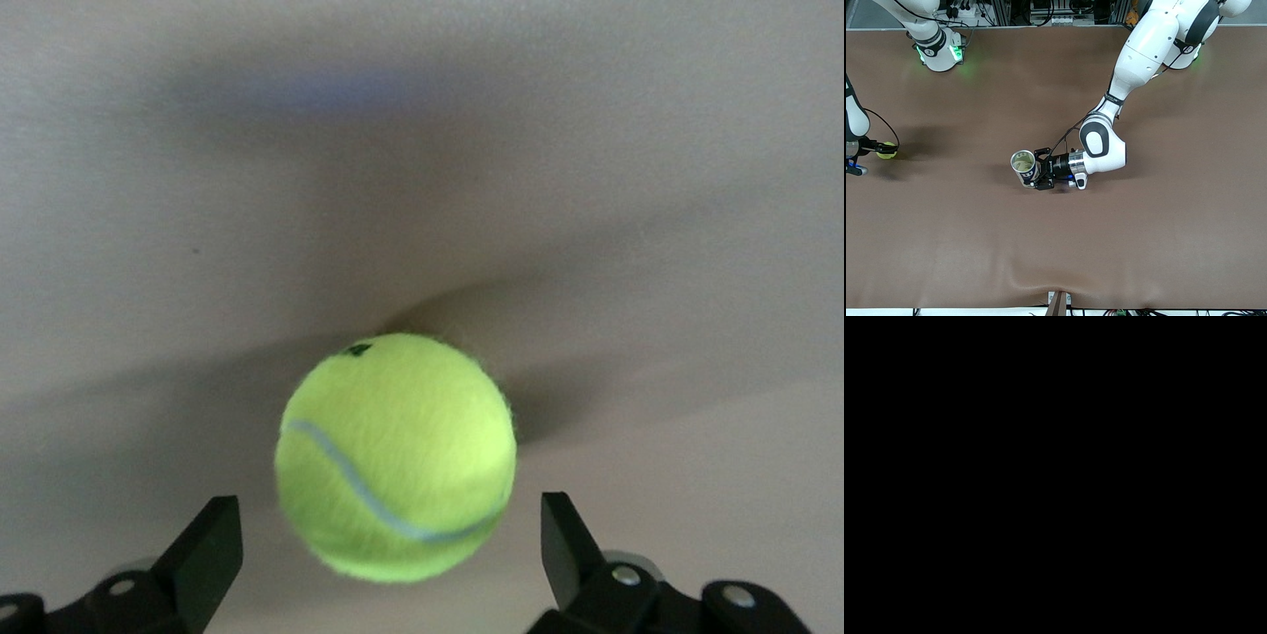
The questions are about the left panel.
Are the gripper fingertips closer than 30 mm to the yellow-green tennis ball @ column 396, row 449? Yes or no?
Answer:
No
